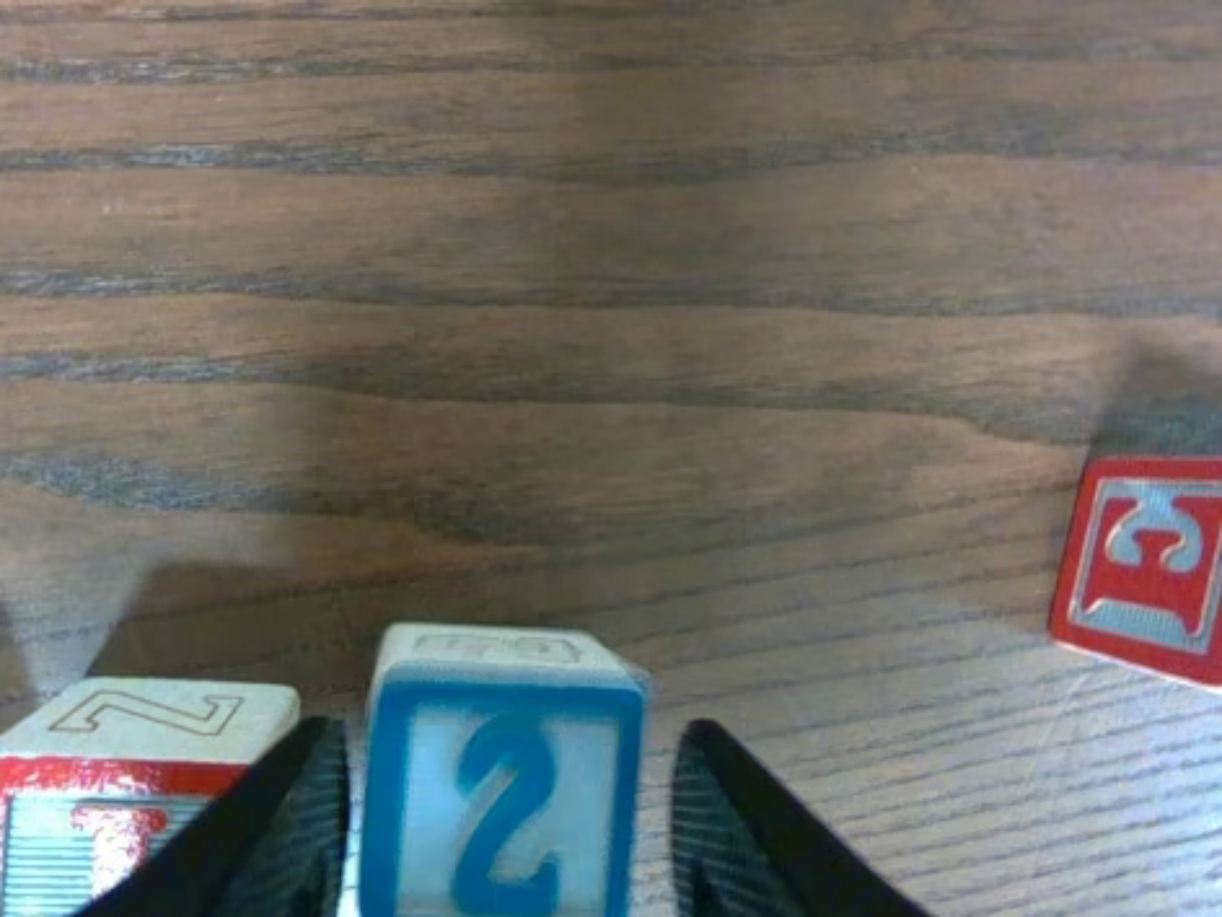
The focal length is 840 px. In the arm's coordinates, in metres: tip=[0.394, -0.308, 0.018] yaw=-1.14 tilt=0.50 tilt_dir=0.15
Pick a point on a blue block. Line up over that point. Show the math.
Blue block: pixel (506, 708)
Where the gripper would land: (495, 765)
Error right in the picture: about 0.000 m
Error up in the picture: about 0.008 m
Picture right, in the arm's axes = (cos(yaw), sin(yaw)) = (cos(-1.14), sin(-1.14)) = (0.418, -0.909)
Picture up, in the arm's axes = (-sin(yaw), cos(yaw)) = (0.909, 0.418)
Move = error right * picture right + error up * picture up = 0.000 * (0.418, -0.909) + 0.008 * (0.909, 0.418) = (0.007, 0.003) m
Goal = tip + move = (0.394, -0.308) + (0.007, 0.003) = (0.401, -0.305) m
Length of the move = sqrt(0.007^2 + 0.003^2) = 0.008 m
Lined up before the move (within 0.02 m)? 0.008 < 0.02, so yes
